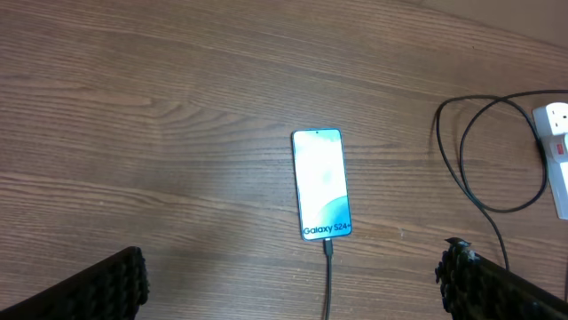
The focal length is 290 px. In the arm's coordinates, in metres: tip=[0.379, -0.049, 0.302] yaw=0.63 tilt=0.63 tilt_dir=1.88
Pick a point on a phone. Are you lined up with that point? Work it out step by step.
Phone: pixel (316, 142)
Going straight down, the gripper lands at: (231, 216)
Gap right in the image: about 0.117 m
Gap up in the image: about 0.106 m
Image right, in the arm's axes = (cos(yaw), sin(yaw)) = (cos(0.63), sin(0.63)) = (0.808, 0.589)
Image up, in the arm's axes = (-sin(yaw), cos(yaw)) = (-0.589, 0.808)
Move = gap right * image right + gap up * image up = 0.117 * (0.808, 0.589) + 0.106 * (-0.589, 0.808) = (0.032, 0.155) m
Goal = tip + move = (0.379, -0.049) + (0.032, 0.155) = (0.411, 0.106) m
Distance to move = sqrt(0.032^2 + 0.155^2) = 0.158 m
Lined up (within 0.02 m)? 0.158 >= 0.02, so no
